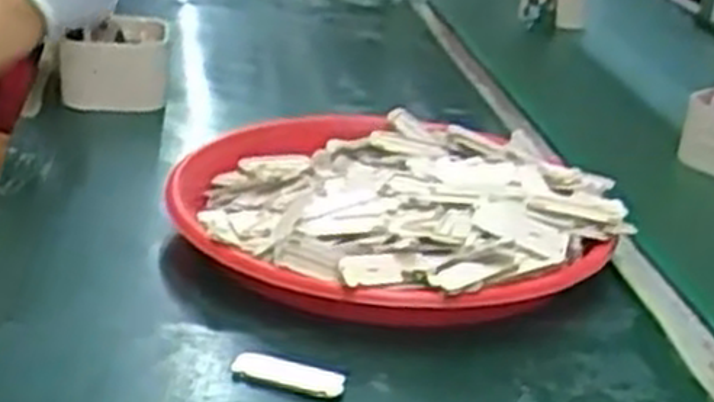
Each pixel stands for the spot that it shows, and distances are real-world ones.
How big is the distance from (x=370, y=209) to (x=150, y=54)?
0.326 metres

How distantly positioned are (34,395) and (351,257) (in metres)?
0.181

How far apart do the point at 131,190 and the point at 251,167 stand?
0.099 meters

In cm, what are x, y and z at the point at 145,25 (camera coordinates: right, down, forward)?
(-18.1, -15.1, 96.2)

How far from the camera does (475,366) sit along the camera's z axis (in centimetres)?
62.0

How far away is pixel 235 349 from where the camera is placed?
60.5cm

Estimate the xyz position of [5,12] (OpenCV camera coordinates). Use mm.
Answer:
(-270, -145, 867)

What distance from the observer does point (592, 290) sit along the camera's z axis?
0.695 m

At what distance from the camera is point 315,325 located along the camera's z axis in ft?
2.084

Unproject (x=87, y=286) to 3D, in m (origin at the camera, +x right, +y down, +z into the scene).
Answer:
(-0.160, 0.051, 0.669)

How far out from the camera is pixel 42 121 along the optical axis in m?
0.928

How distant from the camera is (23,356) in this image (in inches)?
23.17

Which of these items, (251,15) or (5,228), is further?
(251,15)

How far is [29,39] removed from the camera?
0.868 metres

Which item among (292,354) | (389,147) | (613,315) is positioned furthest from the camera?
(389,147)

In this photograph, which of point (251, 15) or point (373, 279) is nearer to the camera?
point (373, 279)

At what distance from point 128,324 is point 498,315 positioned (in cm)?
20.8

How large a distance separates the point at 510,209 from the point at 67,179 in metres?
0.366

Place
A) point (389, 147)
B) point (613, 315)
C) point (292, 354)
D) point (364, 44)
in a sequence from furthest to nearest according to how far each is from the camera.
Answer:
point (364, 44) → point (389, 147) → point (613, 315) → point (292, 354)

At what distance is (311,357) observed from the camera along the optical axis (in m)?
0.598

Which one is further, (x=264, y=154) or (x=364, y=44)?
(x=364, y=44)

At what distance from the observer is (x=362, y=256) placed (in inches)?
24.46

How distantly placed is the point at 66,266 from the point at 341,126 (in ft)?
0.806
